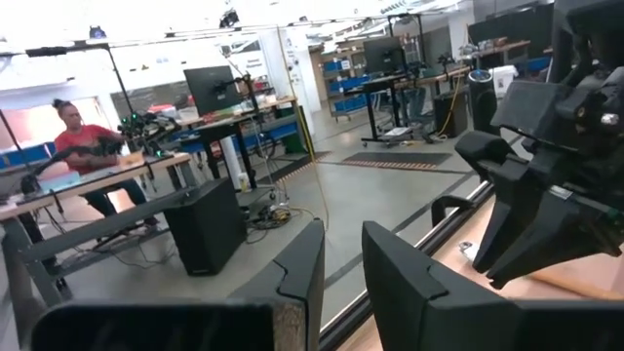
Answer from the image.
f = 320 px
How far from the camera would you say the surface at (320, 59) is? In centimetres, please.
566.2 centimetres

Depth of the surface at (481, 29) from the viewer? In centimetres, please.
475.8 centimetres

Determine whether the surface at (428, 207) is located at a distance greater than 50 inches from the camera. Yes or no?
yes

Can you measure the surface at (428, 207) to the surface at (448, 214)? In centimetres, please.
210.3 centimetres

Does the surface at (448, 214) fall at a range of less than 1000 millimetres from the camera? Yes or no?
yes

